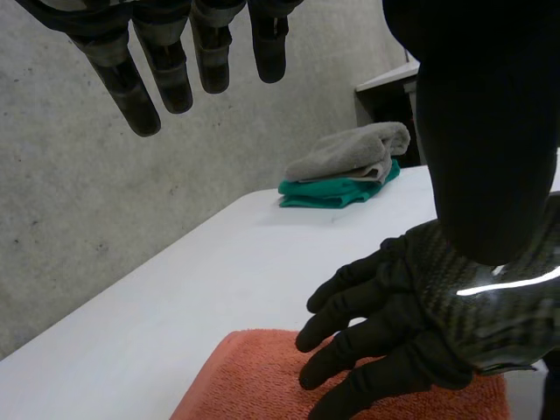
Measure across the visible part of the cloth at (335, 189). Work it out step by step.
True size ≈ 23.1 cm
Opposite edges: (283, 200), (392, 178)
Size in the image = √((392 - 283)² + (200 - 178)²) = 111 px
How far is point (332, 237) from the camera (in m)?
0.533
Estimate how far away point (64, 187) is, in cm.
61.5
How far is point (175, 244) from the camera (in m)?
0.776
